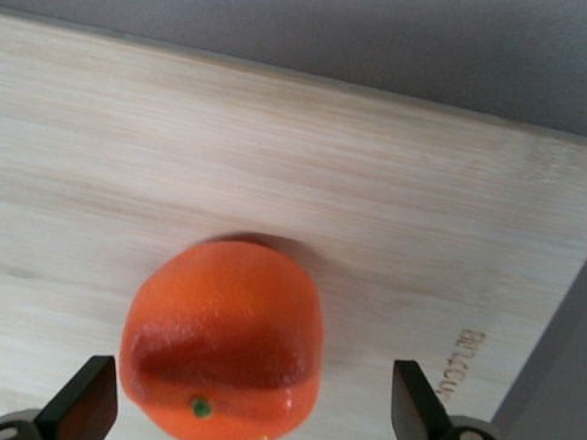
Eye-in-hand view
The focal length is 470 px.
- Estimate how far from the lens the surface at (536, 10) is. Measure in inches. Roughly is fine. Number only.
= 6
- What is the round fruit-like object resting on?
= It is resting on a pale wooden board.
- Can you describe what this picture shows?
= A shiny orange-red fruit-like object with a green spot sits on a light wooden board, with two dark gripper fingers at the lower edge and a grey surface beyond.
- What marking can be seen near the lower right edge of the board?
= There is brown lettering marked into the surface.
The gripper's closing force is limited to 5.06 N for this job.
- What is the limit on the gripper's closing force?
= 5.06 N
